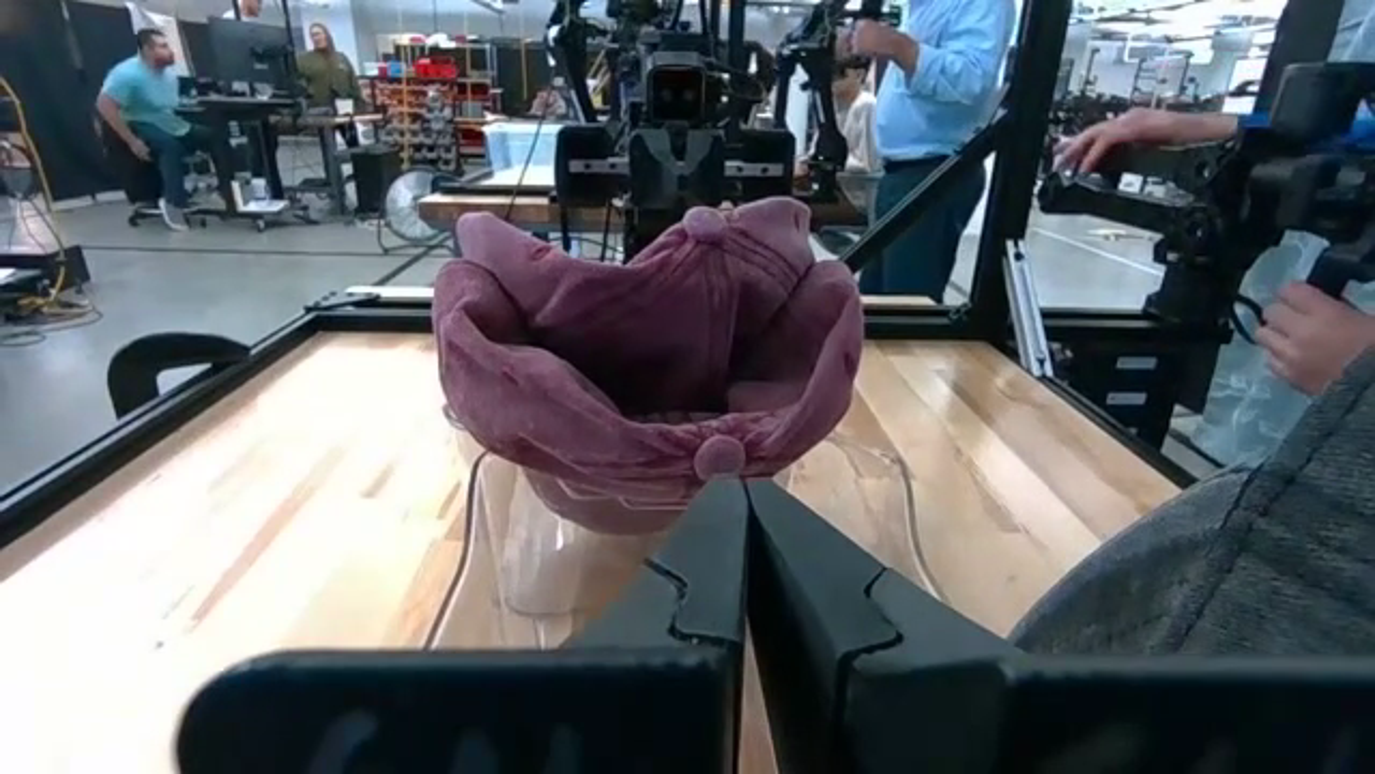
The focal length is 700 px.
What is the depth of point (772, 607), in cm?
8.4
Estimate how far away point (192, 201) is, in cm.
472.6
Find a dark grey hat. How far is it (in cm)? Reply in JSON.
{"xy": [1234, 592], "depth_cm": 9.3}
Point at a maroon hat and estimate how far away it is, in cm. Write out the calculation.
Position in the image: (643, 353)
Endpoints: (441, 379), (860, 358)
Apparent size = √((860 - 441)² + (379 - 358)²) = 420 px
Physical size ≈ 14.5 cm
Distance = focal length · physical size / apparent size = 700 · 14.5 / 420 = 24.2 cm
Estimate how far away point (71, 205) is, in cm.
436.8
